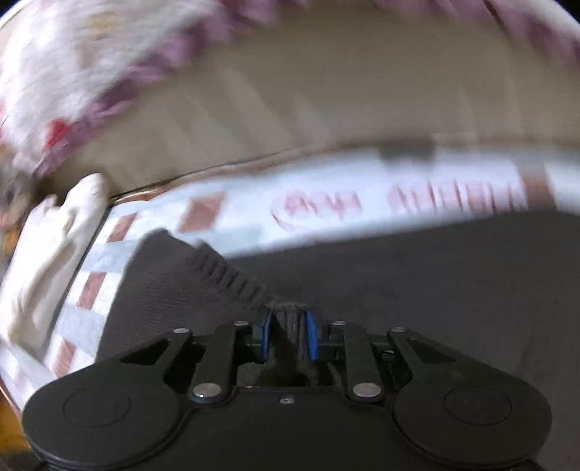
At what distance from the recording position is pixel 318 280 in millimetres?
225

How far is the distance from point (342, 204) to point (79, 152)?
0.543 metres

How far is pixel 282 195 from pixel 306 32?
0.636 feet

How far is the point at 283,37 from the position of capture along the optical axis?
215mm

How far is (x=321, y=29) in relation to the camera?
20.0cm

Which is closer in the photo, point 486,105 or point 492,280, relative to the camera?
point 492,280

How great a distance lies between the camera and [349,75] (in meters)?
0.237

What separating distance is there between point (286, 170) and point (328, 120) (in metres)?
0.088

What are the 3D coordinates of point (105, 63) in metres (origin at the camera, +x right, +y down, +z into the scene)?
(-0.248, -0.257, 0.239)

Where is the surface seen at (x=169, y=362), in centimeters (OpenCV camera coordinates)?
(-3.2, 3.2, 6.5)

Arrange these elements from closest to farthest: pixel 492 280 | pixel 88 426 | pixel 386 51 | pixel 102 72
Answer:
pixel 88 426
pixel 492 280
pixel 386 51
pixel 102 72

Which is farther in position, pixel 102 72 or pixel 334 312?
pixel 102 72

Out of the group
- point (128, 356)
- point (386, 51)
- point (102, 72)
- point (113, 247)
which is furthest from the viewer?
point (113, 247)

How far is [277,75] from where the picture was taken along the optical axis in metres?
0.257

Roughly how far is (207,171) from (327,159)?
198mm

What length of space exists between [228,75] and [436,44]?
0.237 m

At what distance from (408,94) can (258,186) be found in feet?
0.728

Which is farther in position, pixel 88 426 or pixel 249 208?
pixel 249 208

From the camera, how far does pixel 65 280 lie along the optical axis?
0.379 meters

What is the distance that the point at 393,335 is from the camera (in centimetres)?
8.3

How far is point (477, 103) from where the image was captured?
0.681ft

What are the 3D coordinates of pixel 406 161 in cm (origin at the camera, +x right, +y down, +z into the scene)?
(14.1, -10.2, 27.6)

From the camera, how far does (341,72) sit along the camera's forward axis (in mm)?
237
